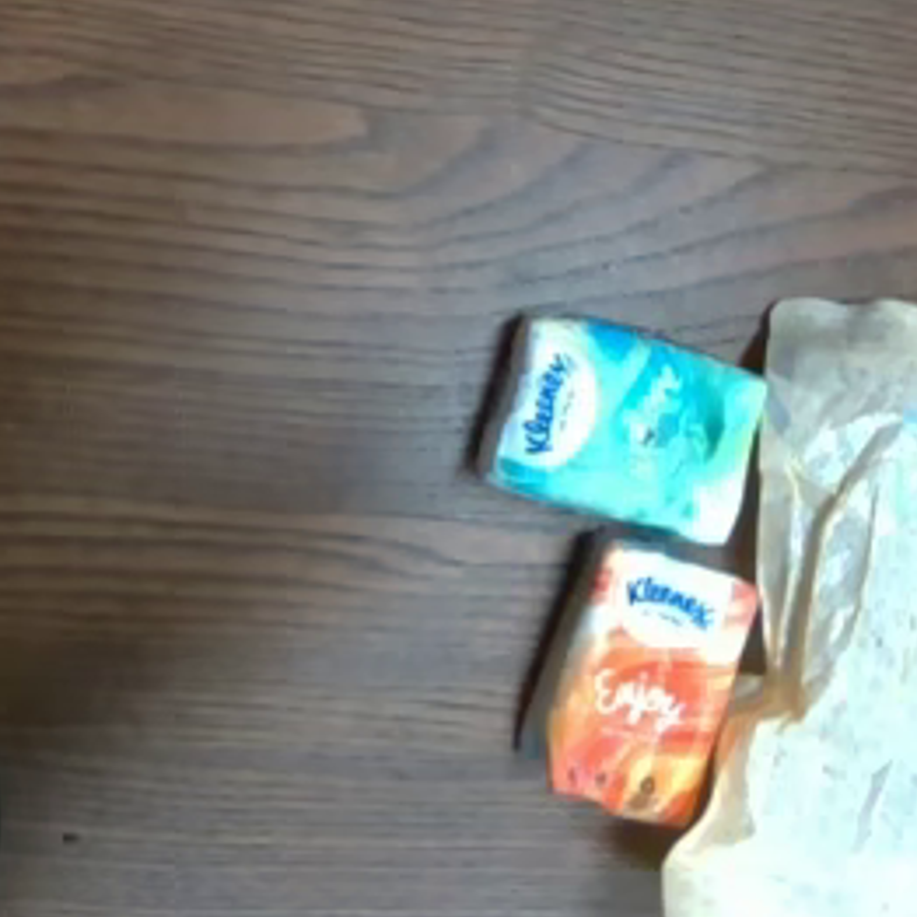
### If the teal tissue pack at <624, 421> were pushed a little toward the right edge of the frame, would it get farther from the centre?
Yes.

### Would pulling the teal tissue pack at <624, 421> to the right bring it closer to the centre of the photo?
No.

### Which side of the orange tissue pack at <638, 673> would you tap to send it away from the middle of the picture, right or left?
Left.

